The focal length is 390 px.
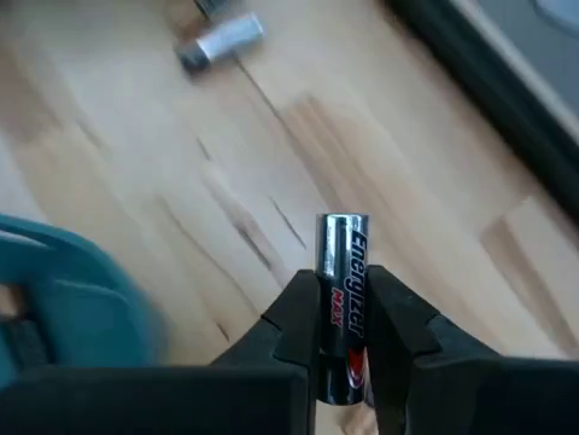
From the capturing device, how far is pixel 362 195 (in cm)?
20.5

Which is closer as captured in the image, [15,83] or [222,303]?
[222,303]

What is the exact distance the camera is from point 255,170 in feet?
0.68

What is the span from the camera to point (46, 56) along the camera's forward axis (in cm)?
21.8

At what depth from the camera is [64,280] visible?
0.19 metres

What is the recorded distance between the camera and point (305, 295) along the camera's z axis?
85mm

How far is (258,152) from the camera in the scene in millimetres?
209

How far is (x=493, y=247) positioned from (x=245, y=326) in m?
0.13

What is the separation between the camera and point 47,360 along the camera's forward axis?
179 millimetres

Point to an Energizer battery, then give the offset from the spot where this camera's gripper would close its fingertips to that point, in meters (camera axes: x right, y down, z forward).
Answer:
[340, 301], offset (0.001, 0.001, -0.016)

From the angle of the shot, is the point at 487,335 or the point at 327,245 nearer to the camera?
the point at 327,245

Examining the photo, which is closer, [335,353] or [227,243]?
[335,353]

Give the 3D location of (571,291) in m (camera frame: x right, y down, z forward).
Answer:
(0.143, 0.038, 0.195)

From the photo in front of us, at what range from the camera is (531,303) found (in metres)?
0.19

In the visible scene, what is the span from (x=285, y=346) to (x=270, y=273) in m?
0.13

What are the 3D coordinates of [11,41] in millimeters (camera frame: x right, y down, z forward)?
(-157, -99, 220)

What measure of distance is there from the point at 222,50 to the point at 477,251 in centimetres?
17.2

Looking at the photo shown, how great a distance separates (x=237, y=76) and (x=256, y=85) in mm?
12
